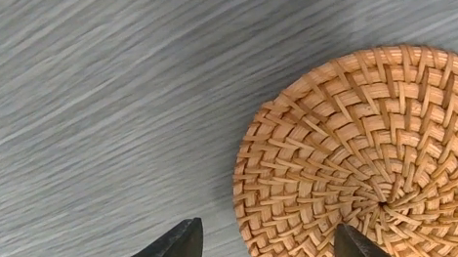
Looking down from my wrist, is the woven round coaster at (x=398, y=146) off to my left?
no

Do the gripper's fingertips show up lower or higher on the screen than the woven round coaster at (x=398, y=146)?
lower

